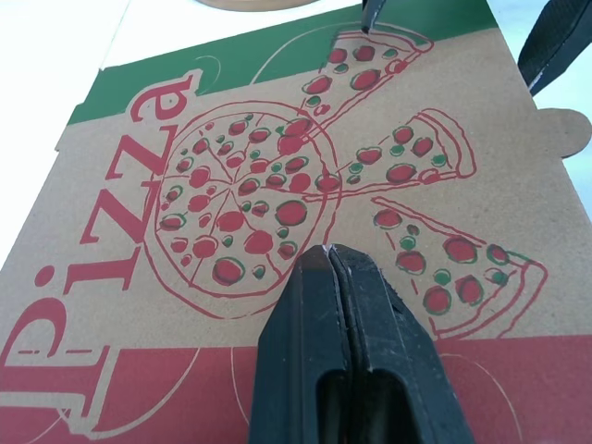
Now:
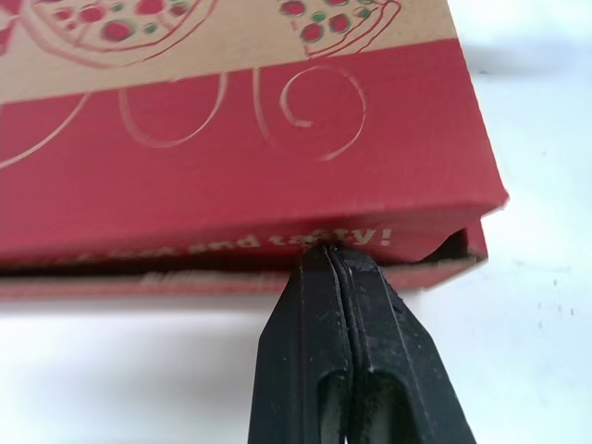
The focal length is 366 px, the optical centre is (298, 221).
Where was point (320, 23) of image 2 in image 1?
[445, 287]
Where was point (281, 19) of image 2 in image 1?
[399, 276]
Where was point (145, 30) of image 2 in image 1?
[255, 274]
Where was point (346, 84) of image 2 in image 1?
[490, 389]
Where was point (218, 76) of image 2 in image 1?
hidden
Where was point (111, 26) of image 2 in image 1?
[222, 264]
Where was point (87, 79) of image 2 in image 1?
[199, 330]
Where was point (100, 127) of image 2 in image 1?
[211, 400]
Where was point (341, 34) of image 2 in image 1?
[474, 307]
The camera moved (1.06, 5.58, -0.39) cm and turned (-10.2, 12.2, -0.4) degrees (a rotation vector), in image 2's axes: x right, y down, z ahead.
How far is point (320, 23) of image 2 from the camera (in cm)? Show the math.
Match in image 1: (445, 287)
Lens distortion: small
With the camera's turn undone = (445, 287) rotated by (10.2, -12.2, 0.4) degrees = (359, 220)
Shift in y = 220 - 23 = 197 px
Pixels from centre = 220 - 221 = -1 px
Depth = (focal length × move down - pixels from centre × move ahead) / shift = (366 × 5.58 - (-1) × (-0.39)) / 197 = (2042.28 - 0.39) / 197 = 2041.89 / 197 = 10.4 cm
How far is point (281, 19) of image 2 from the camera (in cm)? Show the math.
Match in image 1: (399, 276)
Lens distortion: small
With the camera's turn undone = (399, 276) rotated by (10.2, -12.2, 0.4) degrees = (318, 210)
Shift in y = 210 - 19 = 191 px
Pixels from centre = 210 - 221 = -11 px
Depth = (focal length × move down - pixels from centre × move ahead) / shift = (366 × 5.58 - (-11) × (-0.39)) / 191 = (2042.28 - 4.29) / 191 = 2037.99 / 191 = 10.7 cm
